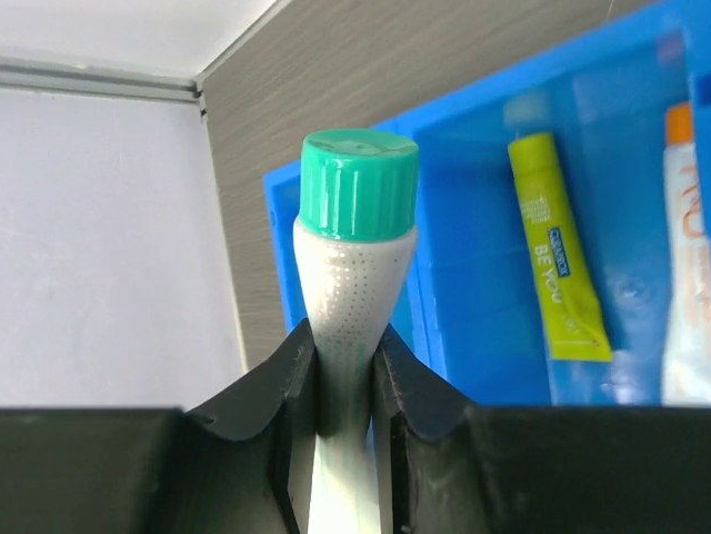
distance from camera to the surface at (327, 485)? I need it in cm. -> approximately 12.6 centimetres
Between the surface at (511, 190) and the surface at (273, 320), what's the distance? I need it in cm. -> approximately 39.0 centimetres
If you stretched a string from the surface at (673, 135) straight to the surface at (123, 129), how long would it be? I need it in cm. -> approximately 68.4 centimetres
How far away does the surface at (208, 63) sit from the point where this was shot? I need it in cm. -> approximately 69.0 centimetres
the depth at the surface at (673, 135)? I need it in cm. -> approximately 24.7 centimetres
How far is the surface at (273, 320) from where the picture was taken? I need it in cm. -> approximately 63.1 centimetres
